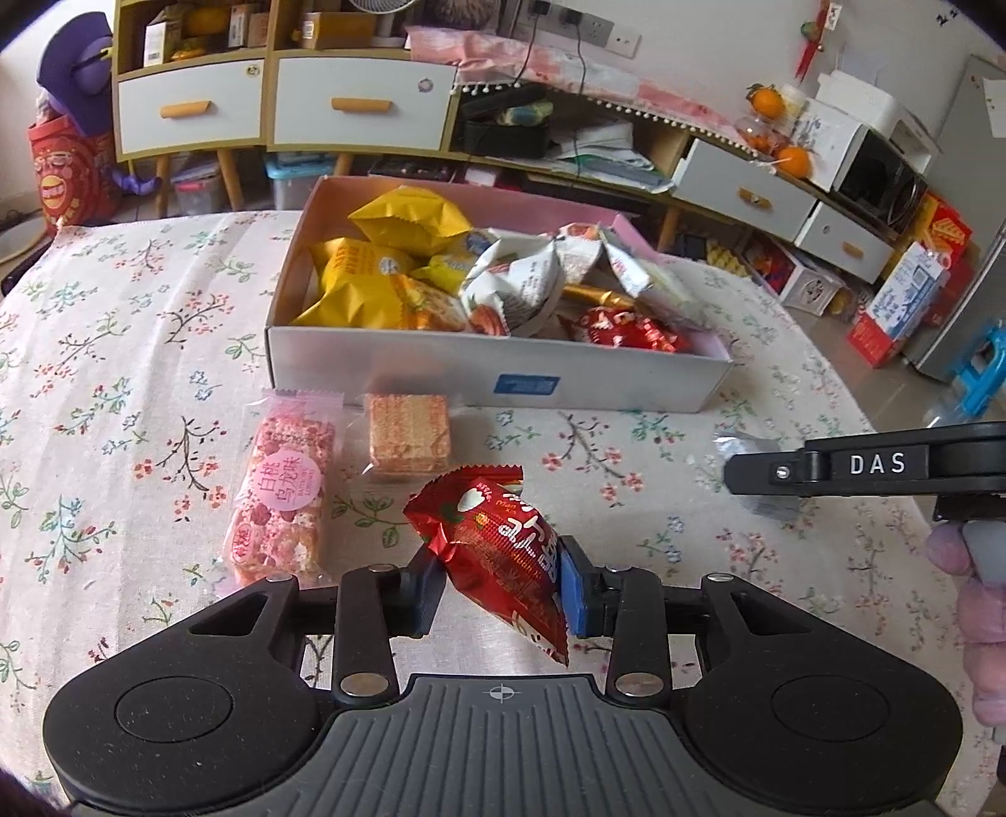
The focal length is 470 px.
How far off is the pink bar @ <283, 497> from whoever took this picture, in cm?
approx. 16.1 centimeters

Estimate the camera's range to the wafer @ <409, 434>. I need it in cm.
approx. 20.0 centimeters

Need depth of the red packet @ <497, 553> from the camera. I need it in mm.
approx. 128 millimeters

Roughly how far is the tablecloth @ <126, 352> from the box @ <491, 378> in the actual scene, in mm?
approx. 223 millimeters

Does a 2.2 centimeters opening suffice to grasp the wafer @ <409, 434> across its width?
no

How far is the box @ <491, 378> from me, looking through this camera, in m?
approx. 0.227 meters

